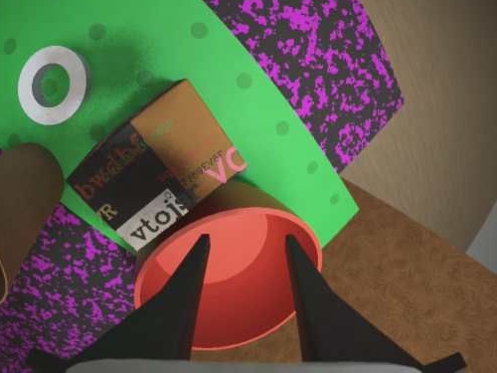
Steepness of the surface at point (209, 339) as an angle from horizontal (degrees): 89
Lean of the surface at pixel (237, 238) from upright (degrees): 90
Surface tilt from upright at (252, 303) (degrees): 6
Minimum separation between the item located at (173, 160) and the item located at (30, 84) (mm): 29
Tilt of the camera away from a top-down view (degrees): 31
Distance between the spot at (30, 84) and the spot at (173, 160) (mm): 129
